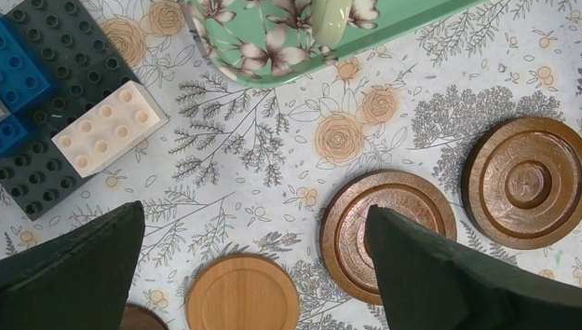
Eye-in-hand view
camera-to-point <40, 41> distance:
0.271 metres
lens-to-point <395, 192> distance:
0.322 metres
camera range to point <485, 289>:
0.077 metres
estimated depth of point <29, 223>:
0.290 metres
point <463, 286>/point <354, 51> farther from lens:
point <354, 51>
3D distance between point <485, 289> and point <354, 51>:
0.245 metres
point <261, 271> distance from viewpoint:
0.316 metres
